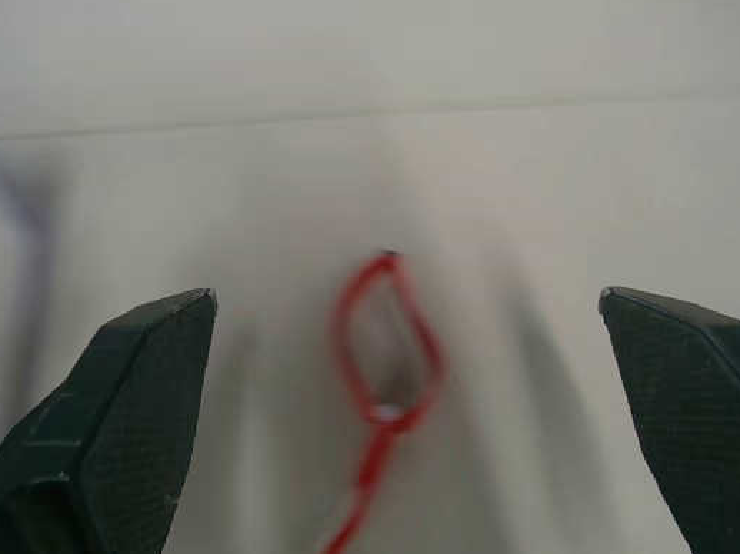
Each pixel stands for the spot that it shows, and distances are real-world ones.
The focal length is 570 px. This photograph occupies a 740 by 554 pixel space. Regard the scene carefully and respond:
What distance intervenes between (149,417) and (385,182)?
0.143 meters

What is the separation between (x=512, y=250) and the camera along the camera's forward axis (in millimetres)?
186

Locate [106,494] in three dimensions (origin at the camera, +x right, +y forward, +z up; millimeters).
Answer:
(-29, 61, -24)

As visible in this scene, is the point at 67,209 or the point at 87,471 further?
the point at 67,209

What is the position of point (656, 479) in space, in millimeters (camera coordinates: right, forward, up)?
(42, 84, -30)

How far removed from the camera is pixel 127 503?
6.5 centimetres

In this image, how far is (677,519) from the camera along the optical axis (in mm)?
78

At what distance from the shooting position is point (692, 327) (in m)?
0.076

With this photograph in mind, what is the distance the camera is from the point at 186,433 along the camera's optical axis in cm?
8.4

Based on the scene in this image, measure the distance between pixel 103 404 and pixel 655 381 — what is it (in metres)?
0.076

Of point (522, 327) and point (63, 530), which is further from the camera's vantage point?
point (522, 327)

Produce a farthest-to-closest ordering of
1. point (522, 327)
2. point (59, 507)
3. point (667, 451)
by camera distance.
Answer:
point (522, 327) → point (667, 451) → point (59, 507)

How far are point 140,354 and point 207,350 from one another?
27 millimetres

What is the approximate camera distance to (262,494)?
13.3 cm

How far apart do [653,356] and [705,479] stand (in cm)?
1.9

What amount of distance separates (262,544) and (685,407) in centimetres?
9.4

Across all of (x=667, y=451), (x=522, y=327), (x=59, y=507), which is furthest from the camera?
(x=522, y=327)

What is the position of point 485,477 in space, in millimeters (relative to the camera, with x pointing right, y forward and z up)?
(29, 142, -51)

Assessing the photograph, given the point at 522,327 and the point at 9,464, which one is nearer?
the point at 9,464

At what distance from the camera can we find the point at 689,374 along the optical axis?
7.6cm

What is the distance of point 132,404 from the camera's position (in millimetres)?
67

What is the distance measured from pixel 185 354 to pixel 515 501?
0.307 ft

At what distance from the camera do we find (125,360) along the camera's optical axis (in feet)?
0.224
